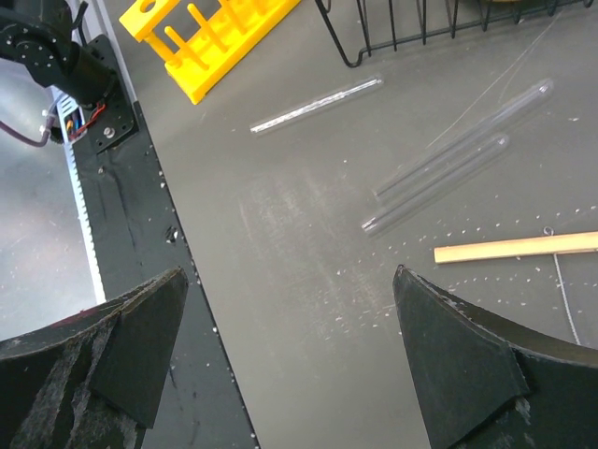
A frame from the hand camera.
Input: Is 10 cm more than the distance from the fingertips to the thin wooden stick seen at (519,247)?
Output: No
Input: Say whether the arm needs to shift left or right to align with the lone tube seen at (318,105).
Output: Right
Input: How far past the fingertips, in the pointing direction, is the lone tube seen at (318,105)?
Output: 27.4 cm
